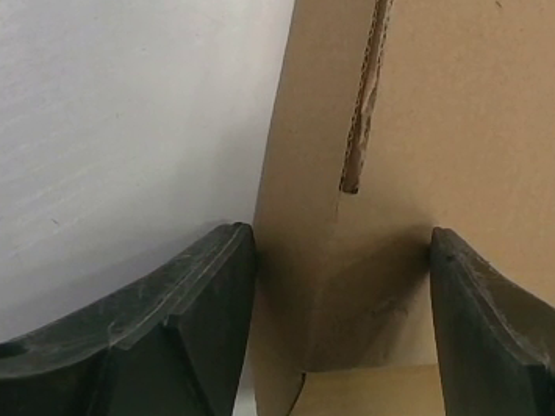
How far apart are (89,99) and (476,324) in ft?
0.30

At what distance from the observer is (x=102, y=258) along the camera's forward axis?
0.462 feet

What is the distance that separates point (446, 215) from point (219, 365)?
0.07 meters

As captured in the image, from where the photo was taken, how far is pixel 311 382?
0.14 meters

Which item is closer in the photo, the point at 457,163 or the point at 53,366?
the point at 53,366

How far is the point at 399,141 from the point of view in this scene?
13.7 cm

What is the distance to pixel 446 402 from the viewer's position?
0.12 metres

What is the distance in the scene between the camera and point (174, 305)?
9.7 cm

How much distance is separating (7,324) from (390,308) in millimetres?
82

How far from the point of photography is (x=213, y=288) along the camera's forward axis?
4.41 inches

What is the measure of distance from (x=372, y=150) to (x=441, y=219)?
0.096ft

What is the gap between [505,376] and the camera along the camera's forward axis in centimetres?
6.9

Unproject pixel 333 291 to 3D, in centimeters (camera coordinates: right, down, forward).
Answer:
(1.3, 1.8, 13.5)

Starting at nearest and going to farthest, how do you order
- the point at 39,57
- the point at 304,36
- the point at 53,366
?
the point at 53,366 → the point at 39,57 → the point at 304,36

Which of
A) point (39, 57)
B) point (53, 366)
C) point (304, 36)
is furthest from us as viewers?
point (304, 36)

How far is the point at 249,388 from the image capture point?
0.17m

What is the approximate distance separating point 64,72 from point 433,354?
109 mm

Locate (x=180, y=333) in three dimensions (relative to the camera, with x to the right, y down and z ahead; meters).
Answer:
(-0.014, 0.018, 0.093)

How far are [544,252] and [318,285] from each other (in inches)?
3.18

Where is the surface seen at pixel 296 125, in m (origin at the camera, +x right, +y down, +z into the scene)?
(0.005, -0.020, 0.146)

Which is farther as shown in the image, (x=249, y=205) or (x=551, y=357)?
(x=249, y=205)

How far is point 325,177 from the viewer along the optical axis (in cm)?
13.4

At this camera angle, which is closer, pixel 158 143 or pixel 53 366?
pixel 53 366
